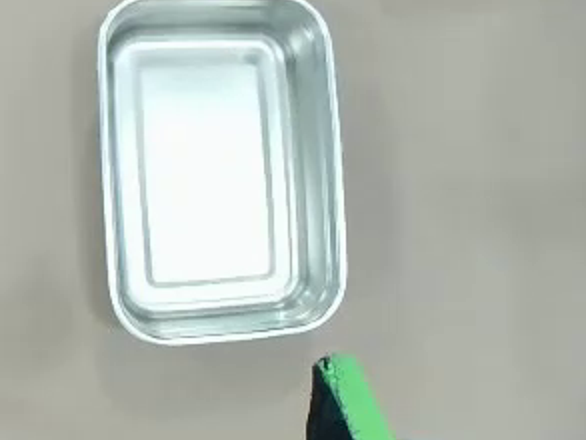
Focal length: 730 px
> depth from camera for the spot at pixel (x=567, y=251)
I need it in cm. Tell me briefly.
Estimated at 51.3 cm.
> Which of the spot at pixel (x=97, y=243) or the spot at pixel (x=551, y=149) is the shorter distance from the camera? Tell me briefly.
Closer: the spot at pixel (x=97, y=243)
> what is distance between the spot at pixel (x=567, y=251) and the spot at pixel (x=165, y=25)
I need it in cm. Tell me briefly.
About 32.5 cm apart.
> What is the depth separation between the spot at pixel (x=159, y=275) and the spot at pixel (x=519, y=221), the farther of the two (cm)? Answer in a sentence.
That's about 7.5 cm.
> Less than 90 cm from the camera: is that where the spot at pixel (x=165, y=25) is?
yep
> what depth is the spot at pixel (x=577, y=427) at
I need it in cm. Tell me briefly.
Around 52.4 cm.
